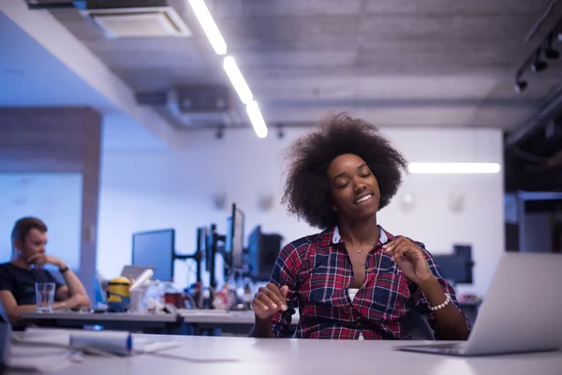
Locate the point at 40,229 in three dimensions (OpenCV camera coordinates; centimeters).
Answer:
(-158, 27, 416)

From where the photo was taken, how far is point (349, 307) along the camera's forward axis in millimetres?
2096

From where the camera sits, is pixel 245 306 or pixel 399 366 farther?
pixel 245 306

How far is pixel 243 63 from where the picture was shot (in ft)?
23.3

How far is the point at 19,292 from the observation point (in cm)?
402

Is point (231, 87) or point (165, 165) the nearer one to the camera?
point (231, 87)

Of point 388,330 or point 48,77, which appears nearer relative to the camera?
point 388,330

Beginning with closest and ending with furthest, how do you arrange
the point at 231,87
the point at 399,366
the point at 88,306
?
the point at 399,366 → the point at 88,306 → the point at 231,87

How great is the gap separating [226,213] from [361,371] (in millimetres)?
8712

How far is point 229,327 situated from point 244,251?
74.6 inches

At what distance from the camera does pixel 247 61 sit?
23.1 ft

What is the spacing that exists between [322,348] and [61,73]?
17.5 ft

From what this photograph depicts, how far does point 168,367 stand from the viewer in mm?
1131

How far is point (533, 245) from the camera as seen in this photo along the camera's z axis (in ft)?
43.9

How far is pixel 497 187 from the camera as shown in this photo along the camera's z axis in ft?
31.0

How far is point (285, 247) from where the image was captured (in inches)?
89.6

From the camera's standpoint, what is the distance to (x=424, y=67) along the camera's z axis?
714 centimetres

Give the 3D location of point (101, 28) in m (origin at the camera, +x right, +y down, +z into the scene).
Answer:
(-1.49, -1.32, 5.26)

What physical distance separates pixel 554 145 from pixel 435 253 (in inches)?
100

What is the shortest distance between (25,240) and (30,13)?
214 cm

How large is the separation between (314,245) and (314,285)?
0.19 meters

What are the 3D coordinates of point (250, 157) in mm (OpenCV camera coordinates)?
(-477, -477, 9906)

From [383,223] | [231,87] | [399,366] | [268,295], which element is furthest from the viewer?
[383,223]
